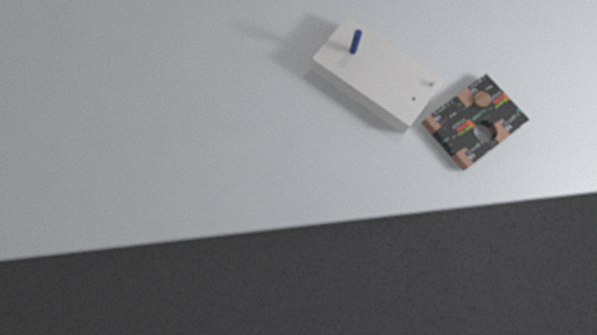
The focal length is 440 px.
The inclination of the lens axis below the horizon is 77 degrees.
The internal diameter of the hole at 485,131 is 3.4 cm.
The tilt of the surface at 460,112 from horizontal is 0 degrees.
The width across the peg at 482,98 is 2.3 cm.
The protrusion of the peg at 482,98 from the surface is 0.7 cm.
